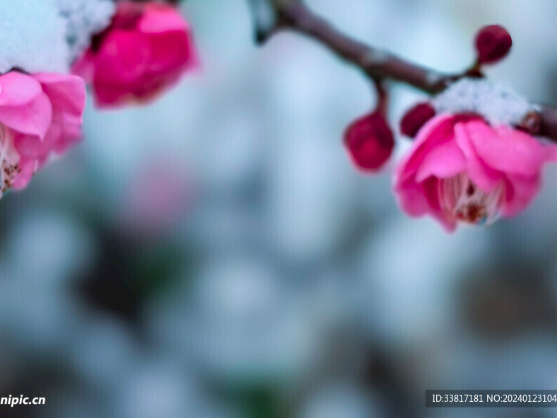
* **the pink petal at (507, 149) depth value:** 5 in.
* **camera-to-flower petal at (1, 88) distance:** 4 in.
